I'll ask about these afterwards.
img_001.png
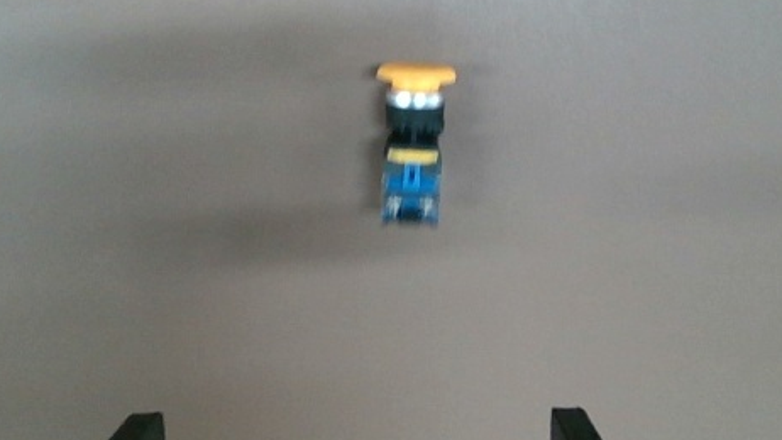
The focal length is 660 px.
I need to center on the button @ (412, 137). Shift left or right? Right
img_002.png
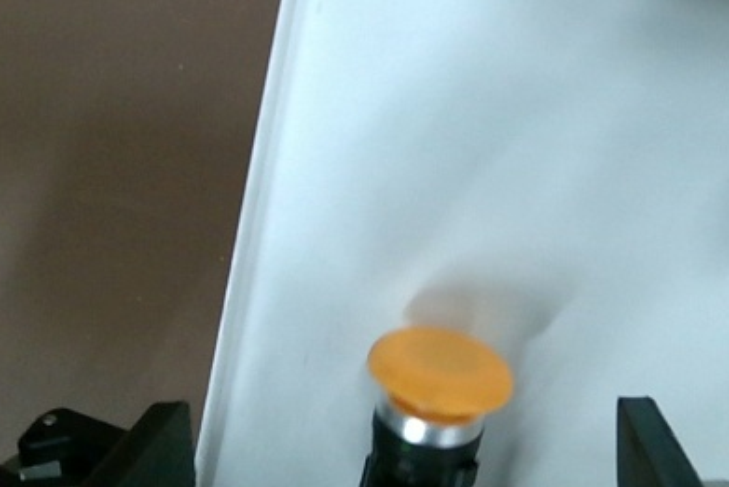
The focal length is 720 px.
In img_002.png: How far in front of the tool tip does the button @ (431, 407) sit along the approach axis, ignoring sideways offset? 58 mm
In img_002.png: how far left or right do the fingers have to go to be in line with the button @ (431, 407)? 5 mm to the right
